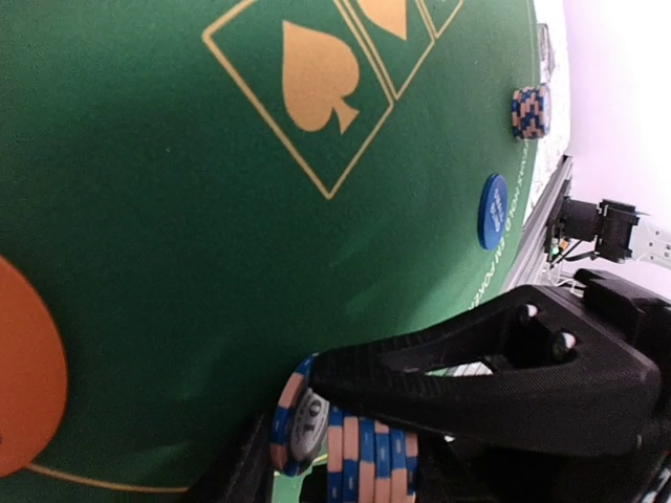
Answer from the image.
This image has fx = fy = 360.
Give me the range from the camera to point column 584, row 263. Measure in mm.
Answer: approximately 494 millimeters
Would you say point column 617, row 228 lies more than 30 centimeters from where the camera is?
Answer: yes
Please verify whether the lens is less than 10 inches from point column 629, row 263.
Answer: no
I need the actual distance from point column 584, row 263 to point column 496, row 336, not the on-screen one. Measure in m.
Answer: approximately 0.532 meters
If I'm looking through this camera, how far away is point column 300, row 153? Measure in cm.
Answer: approximately 8.8 centimeters
